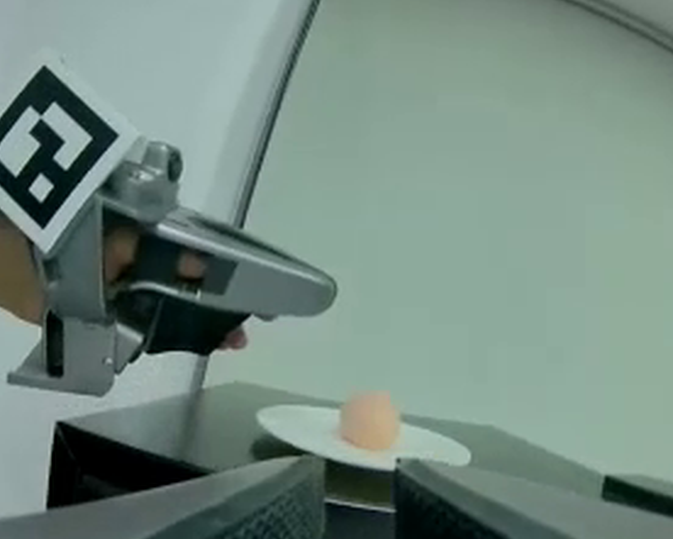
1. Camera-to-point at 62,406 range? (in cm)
62.2
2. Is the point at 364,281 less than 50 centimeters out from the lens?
no
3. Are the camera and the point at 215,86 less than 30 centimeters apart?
no
